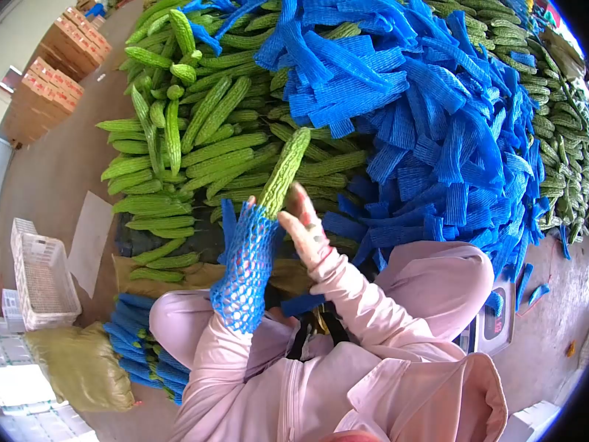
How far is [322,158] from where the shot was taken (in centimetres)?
61.9

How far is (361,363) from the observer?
0.846 feet

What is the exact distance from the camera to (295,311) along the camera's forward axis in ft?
2.023

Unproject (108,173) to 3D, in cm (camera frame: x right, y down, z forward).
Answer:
(-64.1, -16.4, 57.5)

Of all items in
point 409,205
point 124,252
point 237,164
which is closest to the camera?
point 409,205

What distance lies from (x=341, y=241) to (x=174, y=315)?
49.4 cm

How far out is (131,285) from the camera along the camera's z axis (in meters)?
0.794

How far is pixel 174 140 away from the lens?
53.1cm

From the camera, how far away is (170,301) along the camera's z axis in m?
0.353

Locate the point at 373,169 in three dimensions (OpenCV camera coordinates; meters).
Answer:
(0.194, -0.123, 0.518)

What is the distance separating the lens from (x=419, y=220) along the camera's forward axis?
490 millimetres

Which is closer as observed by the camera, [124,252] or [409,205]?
[409,205]

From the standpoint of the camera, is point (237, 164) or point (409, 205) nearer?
point (409, 205)

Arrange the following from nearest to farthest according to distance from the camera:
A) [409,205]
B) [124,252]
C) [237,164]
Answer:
[409,205]
[237,164]
[124,252]

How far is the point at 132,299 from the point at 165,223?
0.401 metres

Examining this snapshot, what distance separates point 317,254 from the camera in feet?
1.121

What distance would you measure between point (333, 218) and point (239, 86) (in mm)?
461

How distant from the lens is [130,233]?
0.838 meters

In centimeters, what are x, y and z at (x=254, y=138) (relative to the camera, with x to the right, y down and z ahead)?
(-11.5, -24.4, 63.2)

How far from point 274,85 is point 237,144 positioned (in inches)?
8.22

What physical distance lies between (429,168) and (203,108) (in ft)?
2.057

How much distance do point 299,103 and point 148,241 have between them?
82.0cm
